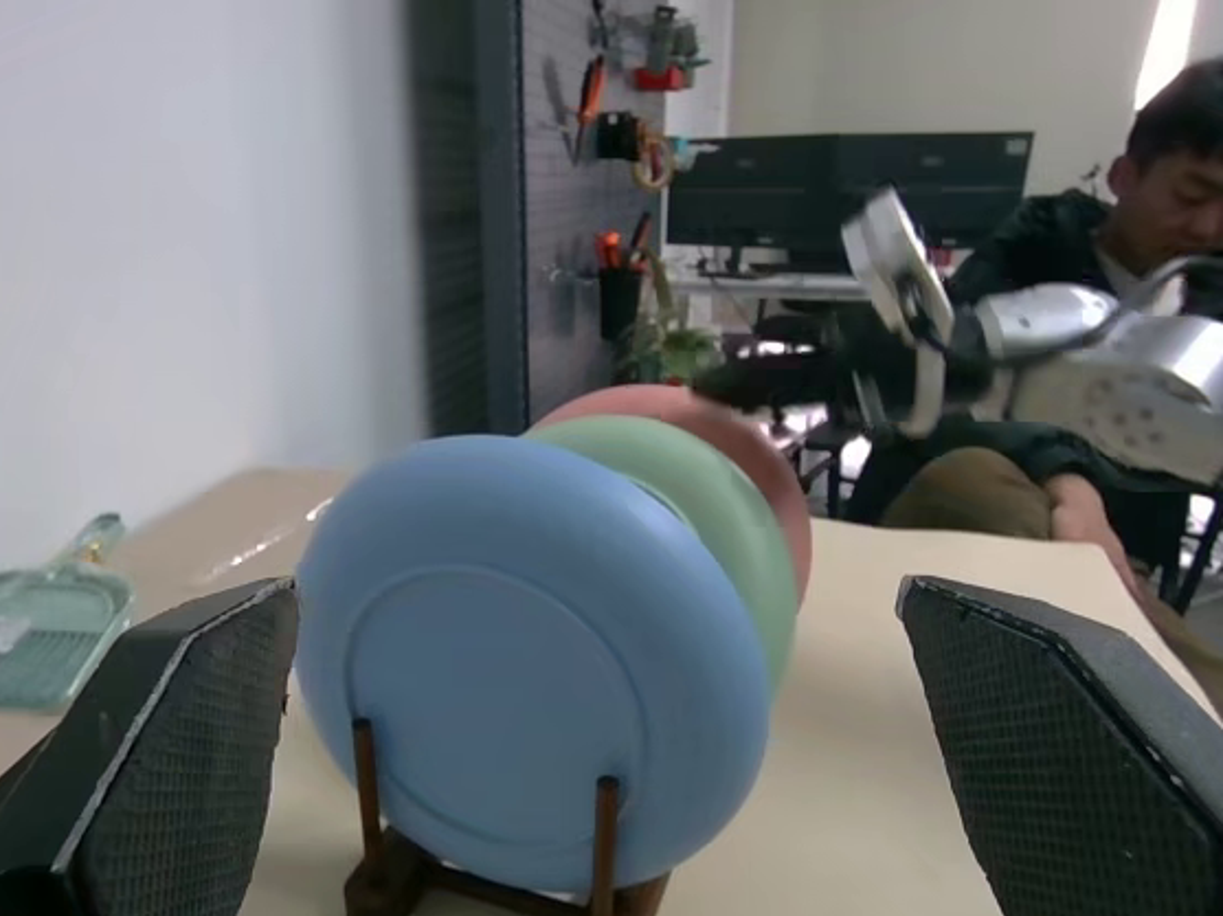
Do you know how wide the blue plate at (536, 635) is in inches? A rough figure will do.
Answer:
7
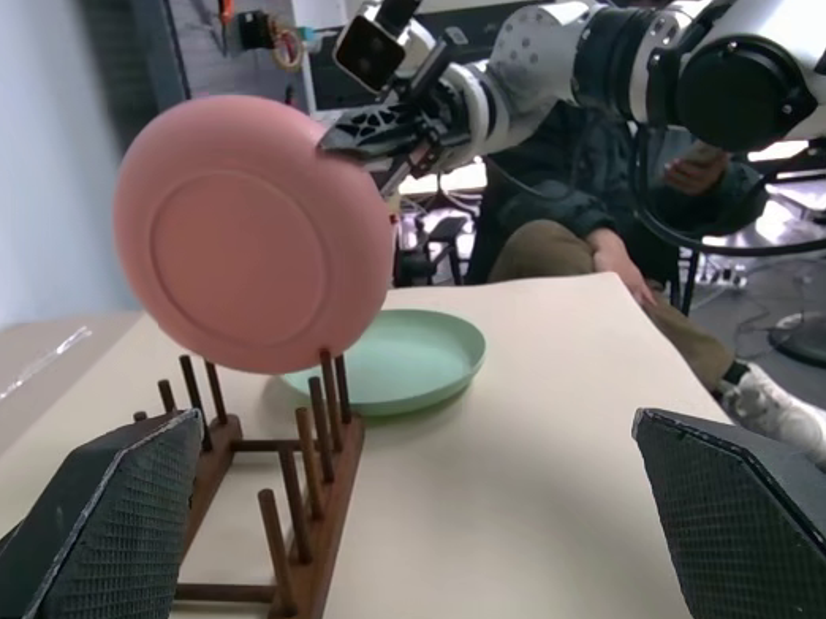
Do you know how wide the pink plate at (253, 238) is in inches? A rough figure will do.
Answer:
7
